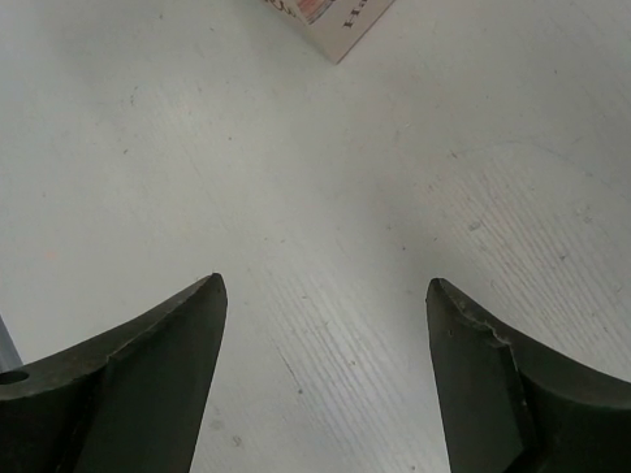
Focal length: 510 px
In three-dimensional space, how far apart are pixel column 282, row 134 and pixel column 414, row 215?

roughly 91 mm

So how far away from us is pixel column 282, row 134 in this picture?

Approximately 300 mm.

Is pixel column 33, row 9 further back in the scene than pixel column 311, row 448? (Y/N)

Y

Tell me how far into the scene pixel column 250, row 94 sits, measured from the camera.

It's about 307 mm away.

How far does the camera sit from pixel column 403, row 105?

About 280 mm.

From the camera's viewpoint, is pixel column 95, row 231 closer in than pixel column 414, row 215? (Y/N)

N

